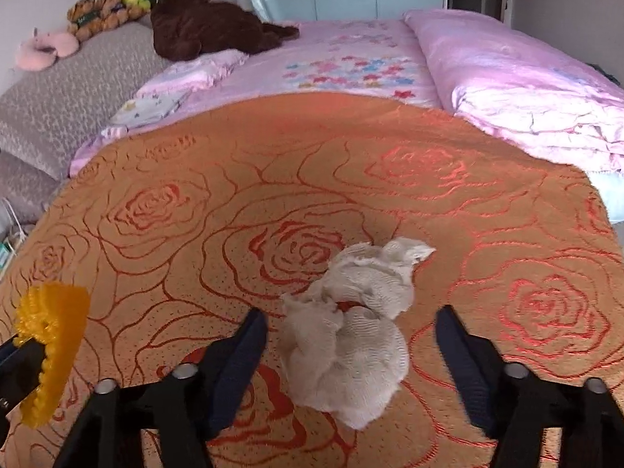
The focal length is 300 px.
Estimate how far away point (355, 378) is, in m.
0.099
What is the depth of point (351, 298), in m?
0.119
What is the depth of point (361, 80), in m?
0.745
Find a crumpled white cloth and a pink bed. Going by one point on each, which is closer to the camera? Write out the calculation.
Crumpled white cloth: at (354, 331), depth ≈ 10.7 cm
Pink bed: at (378, 59), depth ≈ 88.0 cm
Compare the depths: 10.7 < 88.0
Answer: crumpled white cloth
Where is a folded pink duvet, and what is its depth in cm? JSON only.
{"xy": [548, 84], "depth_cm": 47.7}
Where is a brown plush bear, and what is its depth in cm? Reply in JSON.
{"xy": [208, 25], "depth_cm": 98.4}
